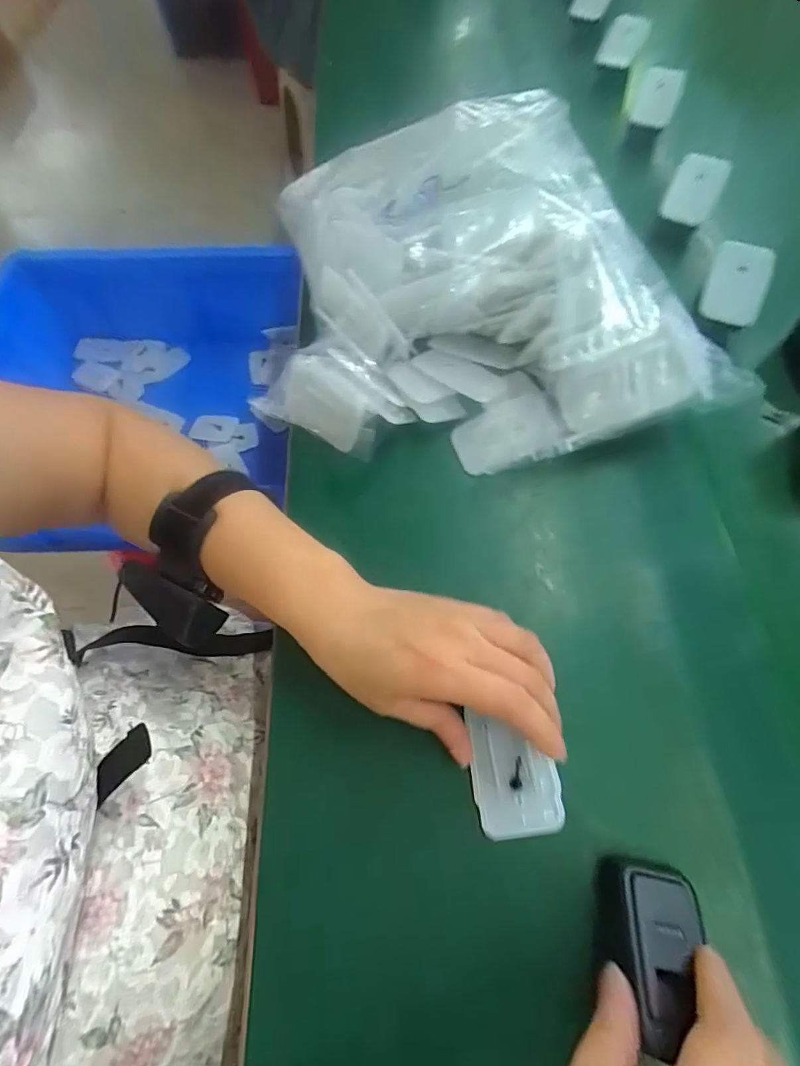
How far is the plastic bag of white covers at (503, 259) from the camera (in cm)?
32.9
